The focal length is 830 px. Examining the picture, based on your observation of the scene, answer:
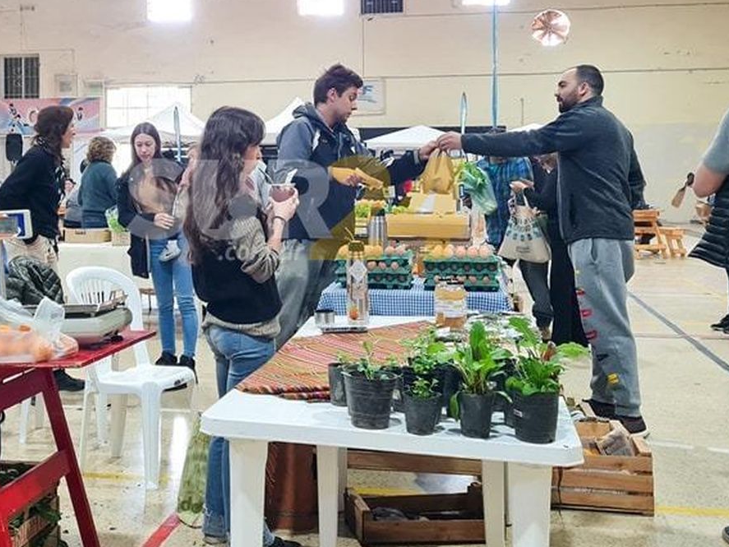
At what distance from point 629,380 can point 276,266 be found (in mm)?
2073

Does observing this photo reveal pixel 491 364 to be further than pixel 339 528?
No

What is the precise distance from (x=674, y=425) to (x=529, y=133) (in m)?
1.69

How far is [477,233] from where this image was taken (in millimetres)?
4994

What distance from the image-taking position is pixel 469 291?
3464mm

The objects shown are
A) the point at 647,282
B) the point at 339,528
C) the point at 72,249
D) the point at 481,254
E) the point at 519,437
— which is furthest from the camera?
the point at 647,282

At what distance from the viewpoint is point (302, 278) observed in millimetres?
3383

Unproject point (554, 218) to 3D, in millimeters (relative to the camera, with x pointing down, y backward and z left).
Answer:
(-377, -5671, -1262)

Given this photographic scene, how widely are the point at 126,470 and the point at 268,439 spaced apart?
196 cm

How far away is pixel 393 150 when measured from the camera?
527 inches

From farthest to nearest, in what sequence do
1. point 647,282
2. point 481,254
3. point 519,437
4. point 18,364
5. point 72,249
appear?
point 647,282 → point 72,249 → point 481,254 → point 18,364 → point 519,437

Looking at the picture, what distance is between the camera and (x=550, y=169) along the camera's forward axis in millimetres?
5663

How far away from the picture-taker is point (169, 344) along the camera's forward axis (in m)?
5.03

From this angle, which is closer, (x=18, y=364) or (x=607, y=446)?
(x=18, y=364)

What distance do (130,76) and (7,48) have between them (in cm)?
306

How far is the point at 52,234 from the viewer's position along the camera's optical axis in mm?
4334

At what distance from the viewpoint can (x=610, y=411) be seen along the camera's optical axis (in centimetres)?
399

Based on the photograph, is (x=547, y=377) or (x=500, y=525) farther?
(x=500, y=525)

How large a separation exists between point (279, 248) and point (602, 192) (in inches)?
71.0

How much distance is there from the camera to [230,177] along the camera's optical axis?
247 cm

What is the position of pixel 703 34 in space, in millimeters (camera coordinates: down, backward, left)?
(-4789, -16839, -6721)

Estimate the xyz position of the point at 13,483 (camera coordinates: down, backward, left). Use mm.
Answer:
(596, -2346, 1001)

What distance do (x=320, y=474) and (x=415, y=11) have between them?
15.8 metres
